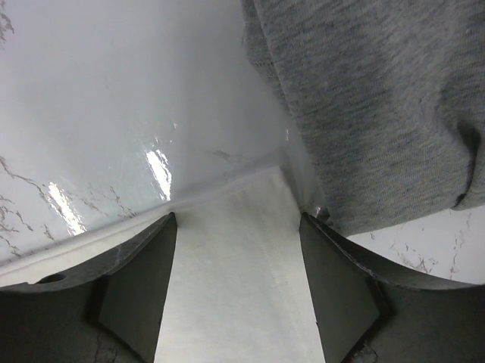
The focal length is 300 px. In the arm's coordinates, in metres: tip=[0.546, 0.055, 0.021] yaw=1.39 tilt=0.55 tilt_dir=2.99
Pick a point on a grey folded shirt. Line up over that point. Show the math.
Grey folded shirt: at (380, 97)
Where the gripper would land: (237, 218)
Gap right in the picture ≈ 0.046 m
Gap up in the picture ≈ 0.062 m
Picture right, in the arm's axes = (cos(yaw), sin(yaw)) = (cos(1.39), sin(1.39)) = (0.180, 0.984)
Picture up, in the arm's axes = (-sin(yaw), cos(yaw)) = (-0.984, 0.180)
Move = gap right × picture right + gap up × picture up = 0.046 × (0.180, 0.984) + 0.062 × (-0.984, 0.180) = (-0.053, 0.056) m
Goal = tip + move = (0.546, 0.055) + (-0.053, 0.056) = (0.493, 0.111) m
Distance to move = √((-0.053)² + 0.056²) = 0.077 m
Lined up before moving (within 0.02 m)? 0.077 ≥ 0.02, so no
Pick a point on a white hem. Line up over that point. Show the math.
White hem: at (236, 249)
Where the gripper would land: (237, 218)
Gap right in the picture ≈ -0.002 m
Gap up in the picture ≈ -0.020 m
Picture right, in the arm's axes = (cos(yaw), sin(yaw)) = (cos(1.39), sin(1.39)) = (0.180, 0.984)
Picture up, in the arm's axes = (-sin(yaw), cos(yaw)) = (-0.984, 0.180)
Move = gap right × picture right + gap up × picture up = -0.002 × (0.180, 0.984) + (-0.020) × (-0.984, 0.180) = (0.019, -0.006) m
Goal = tip + move = (0.546, 0.055) + (0.019, -0.006) = (0.565, 0.049) m
Distance to move = √(0.019² + (-0.006)²) = 0.01992 m
Lined up before moving (within 0.02 m)? 0.01992 < 0.02, so yes
